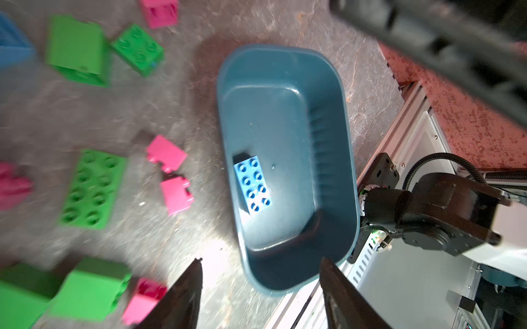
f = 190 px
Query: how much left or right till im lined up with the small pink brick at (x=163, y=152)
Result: left: 92 millimetres
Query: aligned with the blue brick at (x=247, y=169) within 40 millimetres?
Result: yes
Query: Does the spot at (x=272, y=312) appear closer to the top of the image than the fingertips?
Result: no
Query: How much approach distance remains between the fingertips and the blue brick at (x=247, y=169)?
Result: 136 millimetres
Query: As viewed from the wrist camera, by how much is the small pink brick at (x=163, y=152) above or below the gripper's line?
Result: up: 16 millimetres
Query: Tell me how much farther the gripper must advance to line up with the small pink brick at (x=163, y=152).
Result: 104 millimetres
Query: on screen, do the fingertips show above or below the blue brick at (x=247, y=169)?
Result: below
